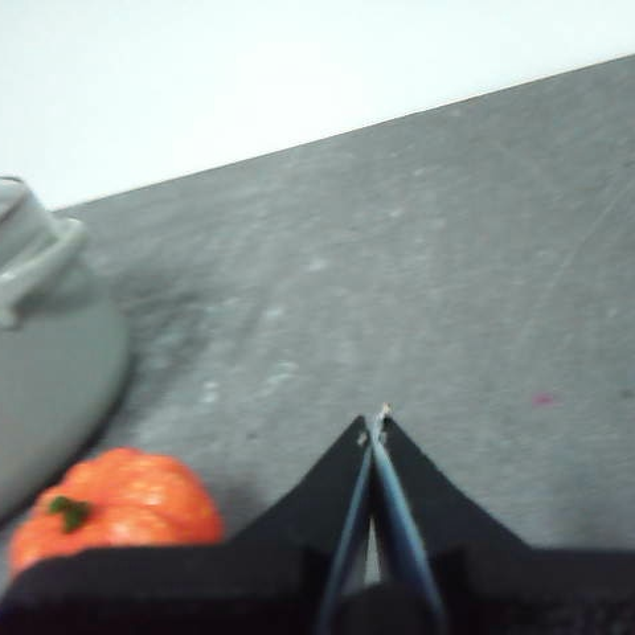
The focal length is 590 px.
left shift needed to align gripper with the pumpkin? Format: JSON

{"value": true}

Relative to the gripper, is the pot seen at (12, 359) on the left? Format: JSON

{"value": true}

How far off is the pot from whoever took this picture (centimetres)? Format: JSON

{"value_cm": 30.5}

